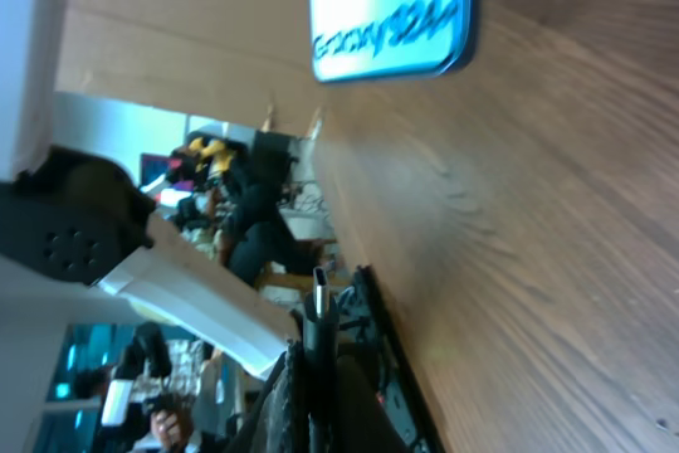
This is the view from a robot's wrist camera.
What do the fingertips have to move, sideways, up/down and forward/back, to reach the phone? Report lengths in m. right: 0.015; up: 0.071; forward: 0.063
